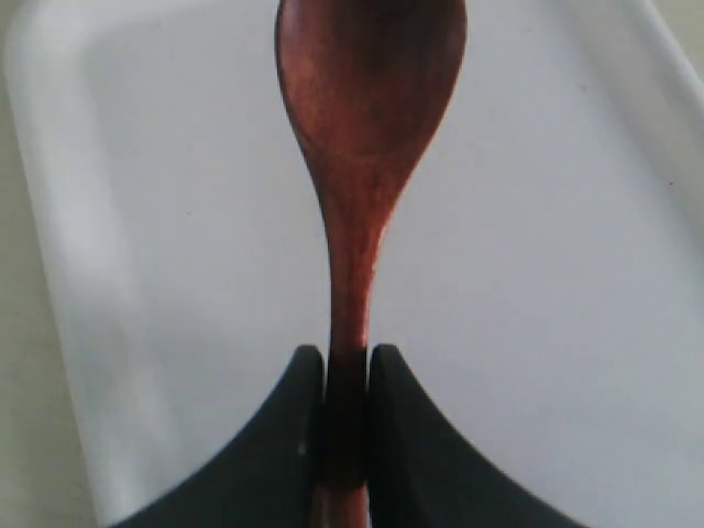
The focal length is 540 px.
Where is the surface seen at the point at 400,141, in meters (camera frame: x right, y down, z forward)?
(0.010, -0.019, 0.103)

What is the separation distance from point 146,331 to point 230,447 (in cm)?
7.7

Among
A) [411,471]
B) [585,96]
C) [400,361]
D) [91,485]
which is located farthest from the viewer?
[585,96]

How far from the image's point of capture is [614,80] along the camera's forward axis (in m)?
0.17

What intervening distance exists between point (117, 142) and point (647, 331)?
16.0cm

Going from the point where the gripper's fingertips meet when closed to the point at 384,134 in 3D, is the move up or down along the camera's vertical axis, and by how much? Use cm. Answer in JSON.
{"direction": "up", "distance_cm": 5.2}

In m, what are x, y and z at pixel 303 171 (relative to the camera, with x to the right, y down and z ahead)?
(-0.014, -0.021, 0.160)

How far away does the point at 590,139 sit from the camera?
0.541 feet

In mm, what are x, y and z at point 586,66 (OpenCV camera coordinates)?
(75, -55, 172)

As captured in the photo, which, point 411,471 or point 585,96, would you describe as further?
point 585,96

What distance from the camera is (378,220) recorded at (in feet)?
0.34

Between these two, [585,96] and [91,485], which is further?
[585,96]

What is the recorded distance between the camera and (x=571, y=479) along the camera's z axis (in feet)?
0.45

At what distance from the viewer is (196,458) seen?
0.451 feet

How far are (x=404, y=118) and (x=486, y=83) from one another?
79 mm

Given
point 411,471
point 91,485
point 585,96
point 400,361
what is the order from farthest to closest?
point 585,96
point 91,485
point 400,361
point 411,471

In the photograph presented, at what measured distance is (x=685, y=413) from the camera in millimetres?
143

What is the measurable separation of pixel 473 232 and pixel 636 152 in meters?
0.06

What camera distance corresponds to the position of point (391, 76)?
102 millimetres

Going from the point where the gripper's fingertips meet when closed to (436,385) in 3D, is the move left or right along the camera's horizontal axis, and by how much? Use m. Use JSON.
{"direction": "right", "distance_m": 0.023}

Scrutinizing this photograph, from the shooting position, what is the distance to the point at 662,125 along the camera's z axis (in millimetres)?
164

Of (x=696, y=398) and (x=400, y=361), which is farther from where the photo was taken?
(x=696, y=398)

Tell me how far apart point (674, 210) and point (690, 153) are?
1.8 centimetres

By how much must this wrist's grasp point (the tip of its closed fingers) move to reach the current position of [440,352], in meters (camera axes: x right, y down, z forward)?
(0.025, -0.002, 0.026)

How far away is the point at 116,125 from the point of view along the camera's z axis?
163mm

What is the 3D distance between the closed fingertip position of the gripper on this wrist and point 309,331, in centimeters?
3.0

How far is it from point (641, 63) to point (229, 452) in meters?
0.16
